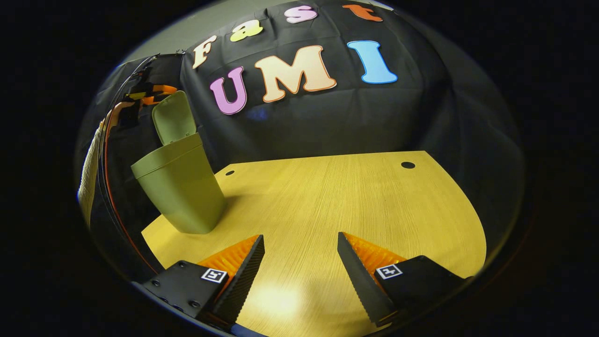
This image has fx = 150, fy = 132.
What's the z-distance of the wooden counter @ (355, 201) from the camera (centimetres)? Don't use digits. Thirty-eight centimetres
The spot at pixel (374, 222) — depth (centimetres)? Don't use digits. Thirty centimetres
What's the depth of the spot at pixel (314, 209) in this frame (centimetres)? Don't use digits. Thirty-nine centimetres
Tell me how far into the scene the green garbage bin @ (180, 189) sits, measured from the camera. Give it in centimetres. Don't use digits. Twenty-nine centimetres
